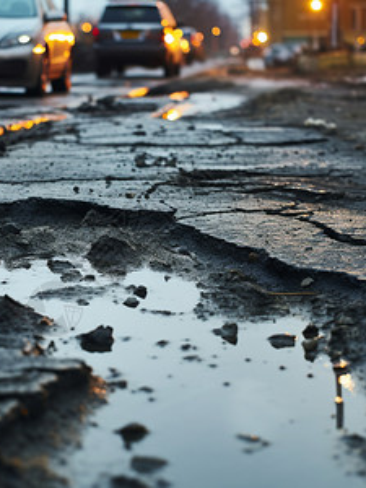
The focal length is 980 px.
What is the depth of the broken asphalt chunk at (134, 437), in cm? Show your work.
Edges: (122, 441), (146, 426)
Actual span ~ 5.1 cm
Span in the image = sqrt((146 - 122)**2 + (441 - 426)**2) = 28 px
Distance = focal length * actual span / span in the image = 980 * 5.1 / 28 = 178.5 cm
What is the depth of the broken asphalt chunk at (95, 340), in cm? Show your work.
Edges: (77, 338), (114, 338)
Actual span ~ 8.9 cm
Span in the image = 114 - 77 = 37 px
Distance = focal length * actual span / span in the image = 980 * 8.9 / 37 = 235.7 cm
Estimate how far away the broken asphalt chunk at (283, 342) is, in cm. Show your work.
Edges: (267, 340), (296, 340)
Actual span ~ 7.0 cm
Span in the image = 296 - 267 = 29 px
Distance = focal length * actual span / span in the image = 980 * 7.0 / 29 = 236.6 cm
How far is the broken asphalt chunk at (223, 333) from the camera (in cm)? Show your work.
Edges: (212, 331), (238, 331)
Actual span ~ 6.5 cm
Span in the image = 238 - 212 = 26 px
Distance = focal length * actual span / span in the image = 980 * 6.5 / 26 = 245.0 cm
